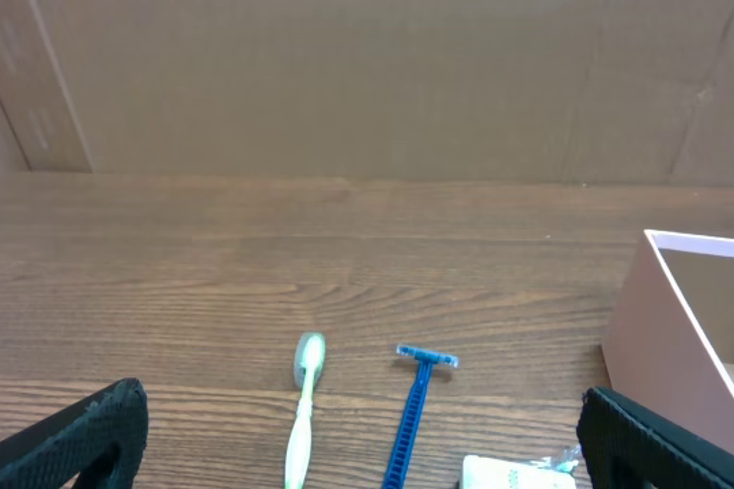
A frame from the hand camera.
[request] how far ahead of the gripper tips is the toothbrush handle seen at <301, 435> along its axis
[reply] Approximately 11.2cm.
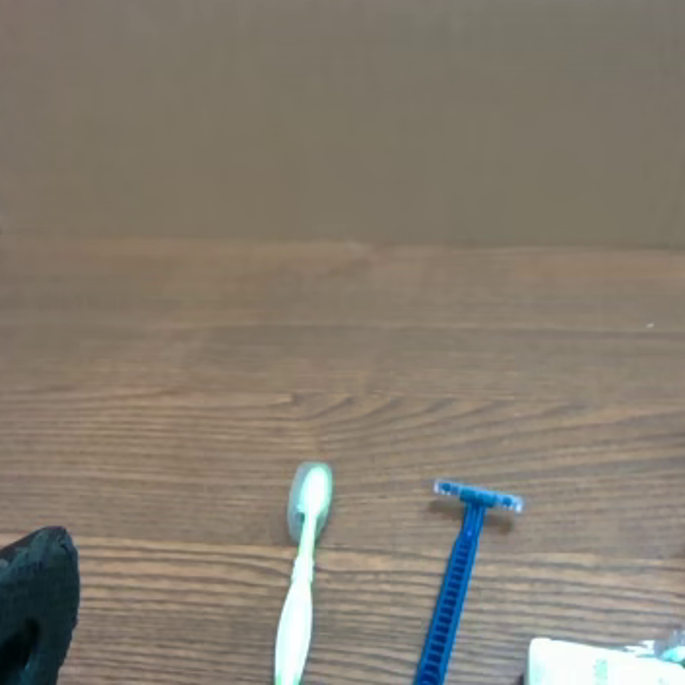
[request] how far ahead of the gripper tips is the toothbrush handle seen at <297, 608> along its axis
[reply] Approximately 11.2cm.
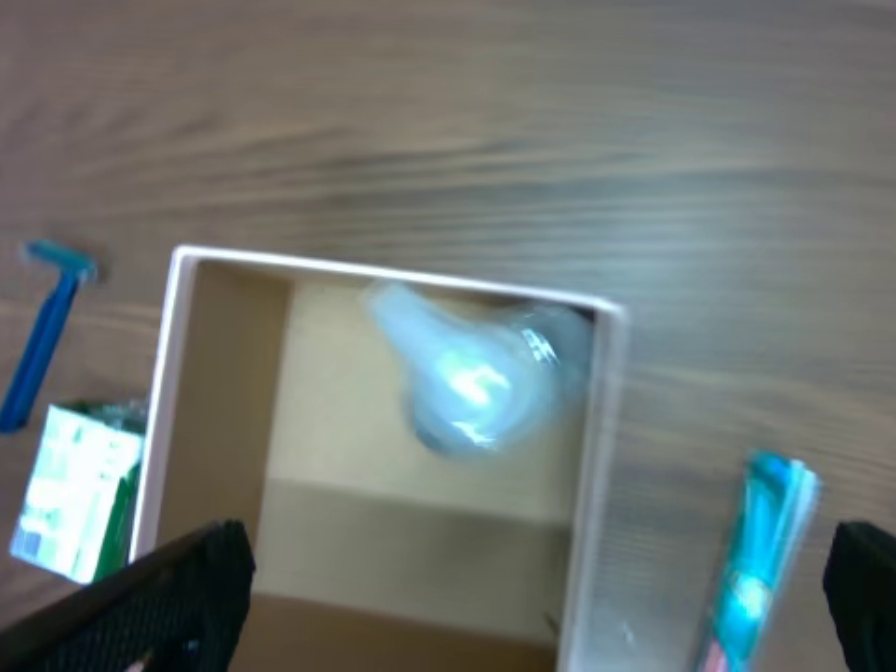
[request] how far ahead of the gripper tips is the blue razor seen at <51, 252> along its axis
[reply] Approximately 26.2cm.
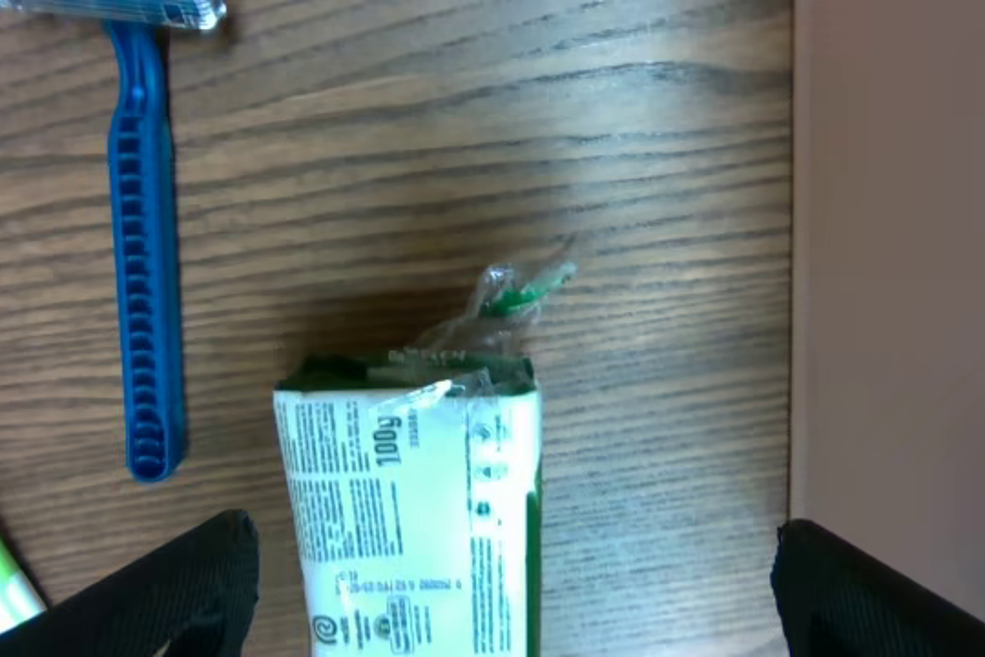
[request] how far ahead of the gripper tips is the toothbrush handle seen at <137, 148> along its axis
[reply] Approximately 6.2cm.
